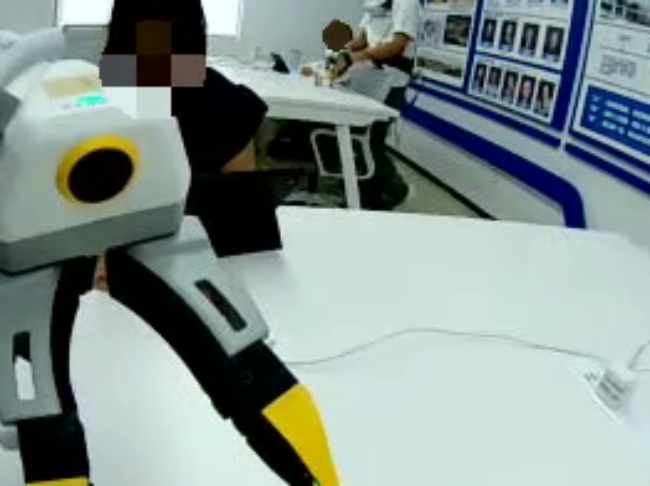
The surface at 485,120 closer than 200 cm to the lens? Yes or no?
No.
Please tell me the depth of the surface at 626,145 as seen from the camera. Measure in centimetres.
232.3
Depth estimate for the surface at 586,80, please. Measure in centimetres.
255.9
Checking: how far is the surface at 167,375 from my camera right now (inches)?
16.6
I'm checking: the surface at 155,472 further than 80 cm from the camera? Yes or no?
No.
